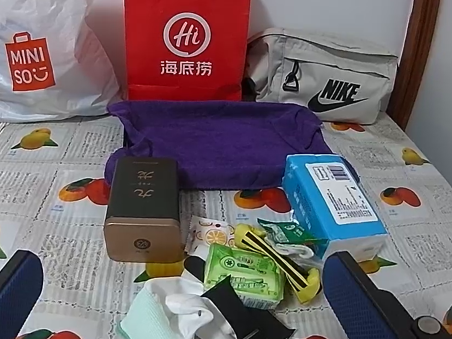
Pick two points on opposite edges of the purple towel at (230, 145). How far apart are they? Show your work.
Real size ≈ 34.0 cm
Opposite edges: (125, 145), (326, 145)
Size in the image = 326 − 125 = 201 px
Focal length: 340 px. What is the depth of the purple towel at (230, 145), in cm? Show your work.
Depth = focal length × real size ÷ size in the image = 340 × 34.0 ÷ 201 = 57.5 cm
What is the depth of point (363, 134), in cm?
64.4
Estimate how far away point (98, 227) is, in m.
0.406
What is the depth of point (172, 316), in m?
0.272
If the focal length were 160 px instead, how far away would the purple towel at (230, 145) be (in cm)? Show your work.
Depth = focal length × real size ÷ size in the image = 160 × 34.0 ÷ 201 = 27.1 cm
